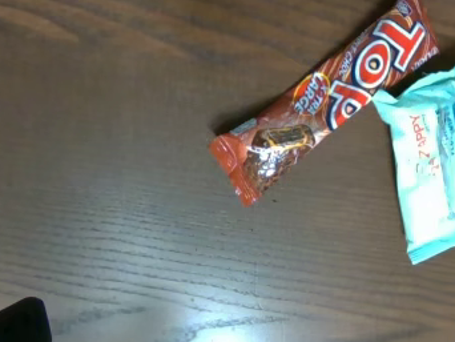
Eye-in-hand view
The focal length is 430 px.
Prompt: how far away is the teal packet at <439, 117> from the camera in this shot
Answer in cm. No need to be exact.
Response: Approximately 28 centimeters.

Prompt: Quick one: lateral offset from the jaws to the teal packet at <439, 117> in cm? No need to be exact.
Response: 12 centimeters right.

